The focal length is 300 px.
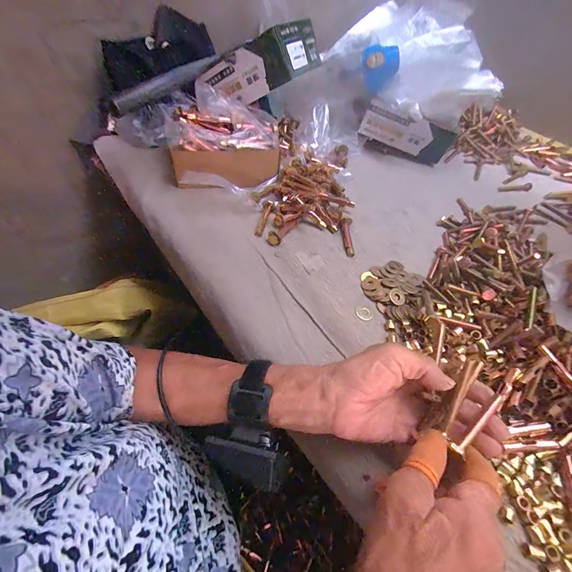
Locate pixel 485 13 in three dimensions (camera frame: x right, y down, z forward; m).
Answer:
(0.443, -0.605, 0.654)

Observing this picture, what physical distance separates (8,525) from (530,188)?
2.454ft

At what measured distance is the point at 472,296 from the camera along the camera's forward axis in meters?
0.337

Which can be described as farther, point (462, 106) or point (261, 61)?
point (462, 106)

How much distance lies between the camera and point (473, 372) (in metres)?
0.239

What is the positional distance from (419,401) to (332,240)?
23.3 centimetres

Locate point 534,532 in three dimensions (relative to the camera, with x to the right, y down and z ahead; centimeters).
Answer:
(19.1, 19.0, 22.7)

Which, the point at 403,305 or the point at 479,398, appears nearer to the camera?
the point at 479,398

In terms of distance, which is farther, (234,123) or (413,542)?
(234,123)

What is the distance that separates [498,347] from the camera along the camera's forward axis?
31.0cm

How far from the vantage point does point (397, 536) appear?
17.7 centimetres

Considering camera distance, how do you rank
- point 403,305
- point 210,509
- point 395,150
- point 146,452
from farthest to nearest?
1. point 395,150
2. point 403,305
3. point 210,509
4. point 146,452

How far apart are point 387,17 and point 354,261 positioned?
434 millimetres

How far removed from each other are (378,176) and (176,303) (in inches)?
16.73

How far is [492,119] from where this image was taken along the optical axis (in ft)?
2.008

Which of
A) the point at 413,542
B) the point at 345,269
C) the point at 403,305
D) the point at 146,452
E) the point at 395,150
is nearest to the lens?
the point at 413,542

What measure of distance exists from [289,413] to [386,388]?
0.255ft

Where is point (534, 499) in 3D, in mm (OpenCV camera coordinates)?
(202, 174, 240)

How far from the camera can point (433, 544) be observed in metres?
0.170

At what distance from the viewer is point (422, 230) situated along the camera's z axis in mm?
454

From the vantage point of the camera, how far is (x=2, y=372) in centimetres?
15.5

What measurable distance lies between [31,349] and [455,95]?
2.022 ft

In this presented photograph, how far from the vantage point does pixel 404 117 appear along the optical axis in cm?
49.8
